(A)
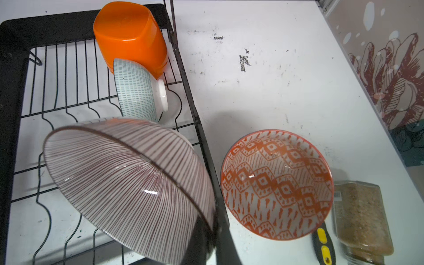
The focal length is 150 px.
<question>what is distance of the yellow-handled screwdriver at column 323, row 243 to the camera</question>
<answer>22.8 cm</answer>
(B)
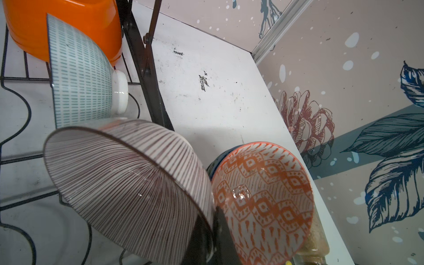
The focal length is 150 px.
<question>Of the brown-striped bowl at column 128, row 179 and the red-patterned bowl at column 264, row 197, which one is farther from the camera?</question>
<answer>The red-patterned bowl</answer>
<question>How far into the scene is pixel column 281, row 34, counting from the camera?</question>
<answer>57.7 cm</answer>
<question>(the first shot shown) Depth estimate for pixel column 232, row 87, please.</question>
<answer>33.4 cm</answer>
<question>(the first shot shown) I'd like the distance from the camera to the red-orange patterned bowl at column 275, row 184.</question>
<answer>21.1 cm</answer>
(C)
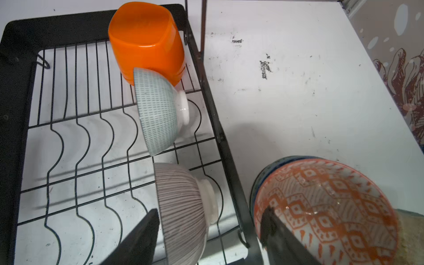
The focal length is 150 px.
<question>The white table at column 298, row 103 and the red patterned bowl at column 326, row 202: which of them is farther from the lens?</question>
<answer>The white table</answer>
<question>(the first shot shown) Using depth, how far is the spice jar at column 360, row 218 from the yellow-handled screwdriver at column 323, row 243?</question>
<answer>6.4 cm</answer>
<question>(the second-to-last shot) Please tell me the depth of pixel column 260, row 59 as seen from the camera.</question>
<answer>65.4 cm</answer>
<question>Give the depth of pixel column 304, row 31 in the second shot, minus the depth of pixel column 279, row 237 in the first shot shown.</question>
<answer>33.9 cm</answer>
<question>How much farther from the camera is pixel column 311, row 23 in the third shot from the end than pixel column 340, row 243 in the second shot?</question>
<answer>7.9 cm</answer>
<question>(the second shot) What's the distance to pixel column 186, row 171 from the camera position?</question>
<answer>7.4 cm</answer>
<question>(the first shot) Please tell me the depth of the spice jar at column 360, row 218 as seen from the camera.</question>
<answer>22.1 cm</answer>
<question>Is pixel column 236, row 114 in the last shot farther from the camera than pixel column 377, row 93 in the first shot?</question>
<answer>No</answer>
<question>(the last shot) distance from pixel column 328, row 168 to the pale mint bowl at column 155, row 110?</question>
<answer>19.1 cm</answer>
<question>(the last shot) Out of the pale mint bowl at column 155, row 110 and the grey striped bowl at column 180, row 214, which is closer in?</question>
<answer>The grey striped bowl</answer>
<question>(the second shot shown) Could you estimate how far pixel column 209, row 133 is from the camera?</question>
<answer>30.1 cm</answer>
